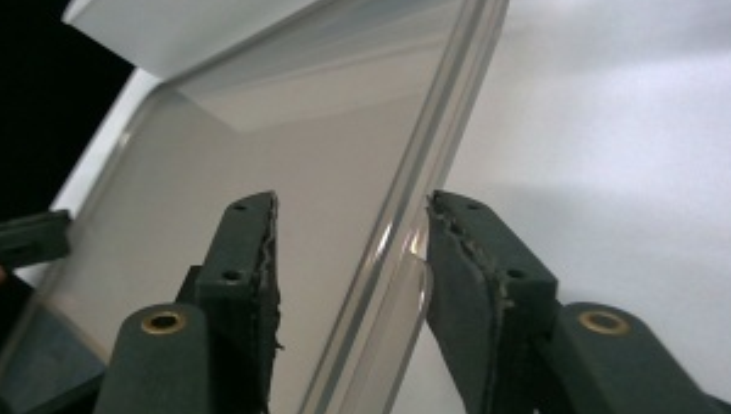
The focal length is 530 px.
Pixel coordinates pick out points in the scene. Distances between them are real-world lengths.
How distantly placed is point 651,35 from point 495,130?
39 mm

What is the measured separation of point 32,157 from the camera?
106.9 centimetres

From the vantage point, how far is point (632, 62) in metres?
0.126

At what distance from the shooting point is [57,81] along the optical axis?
42.31 inches

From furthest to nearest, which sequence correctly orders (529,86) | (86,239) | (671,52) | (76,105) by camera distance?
1. (76,105)
2. (86,239)
3. (529,86)
4. (671,52)

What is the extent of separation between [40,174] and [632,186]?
4.054 feet

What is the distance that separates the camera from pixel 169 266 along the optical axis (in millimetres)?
228

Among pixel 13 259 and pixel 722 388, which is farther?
pixel 13 259

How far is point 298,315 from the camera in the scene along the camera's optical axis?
16.1 cm

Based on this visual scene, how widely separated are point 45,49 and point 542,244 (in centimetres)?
122.6

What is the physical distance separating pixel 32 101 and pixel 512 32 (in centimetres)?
118.6

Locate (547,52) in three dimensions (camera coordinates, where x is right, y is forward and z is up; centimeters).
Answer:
(4.7, 14.4, 4.1)

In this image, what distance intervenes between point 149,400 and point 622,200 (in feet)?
0.316

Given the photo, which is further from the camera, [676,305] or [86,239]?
[86,239]

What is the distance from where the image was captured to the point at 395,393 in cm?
10.8

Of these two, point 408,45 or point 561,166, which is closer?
point 561,166

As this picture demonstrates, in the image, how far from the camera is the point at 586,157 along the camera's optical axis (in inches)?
4.80

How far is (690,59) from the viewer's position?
0.117 metres

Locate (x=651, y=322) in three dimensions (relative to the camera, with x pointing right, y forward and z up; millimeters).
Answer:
(49, 98, -20)

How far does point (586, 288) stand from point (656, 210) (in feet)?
0.064

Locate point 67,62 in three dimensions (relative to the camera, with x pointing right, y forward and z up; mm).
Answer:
(-647, 1079, 315)

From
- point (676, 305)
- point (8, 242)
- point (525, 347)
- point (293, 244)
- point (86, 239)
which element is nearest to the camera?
point (525, 347)

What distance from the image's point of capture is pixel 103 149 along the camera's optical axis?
0.409 meters
